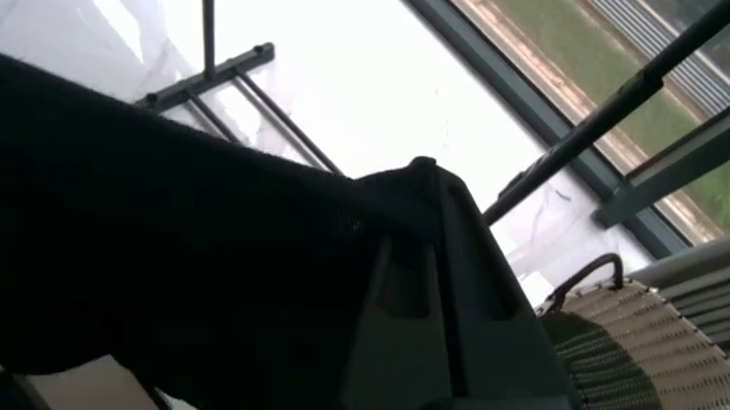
Question: What is the Euclidean distance between the surface at x=313, y=155 and the surface at x=709, y=62, in metres?
Answer: About 0.98 metres apart.

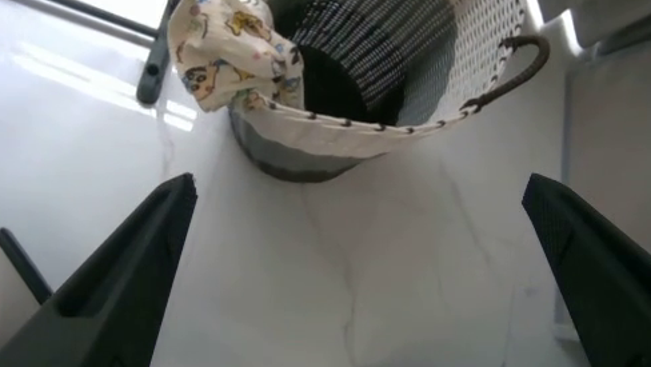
Question: What is the Euclidean distance between the surface at x=368, y=244 and the surface at x=64, y=19, in metres?
Answer: About 0.75 metres apart.

